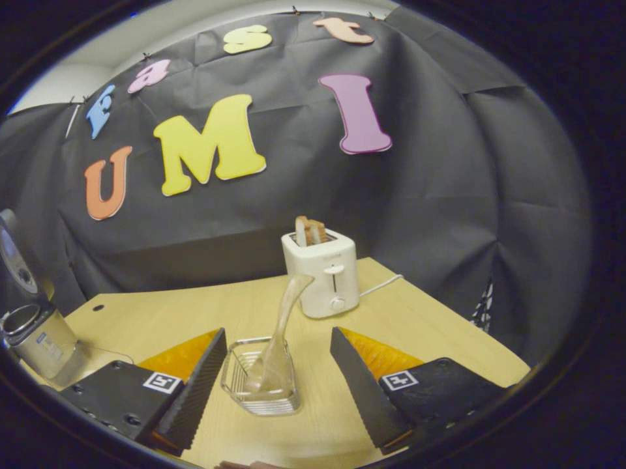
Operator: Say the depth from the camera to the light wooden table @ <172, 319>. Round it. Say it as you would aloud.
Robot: forty-one centimetres
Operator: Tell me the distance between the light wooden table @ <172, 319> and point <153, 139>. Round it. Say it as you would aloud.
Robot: sixty-six centimetres
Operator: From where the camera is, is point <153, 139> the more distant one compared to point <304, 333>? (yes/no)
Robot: yes
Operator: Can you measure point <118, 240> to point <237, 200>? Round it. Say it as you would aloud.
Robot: fifty-two centimetres
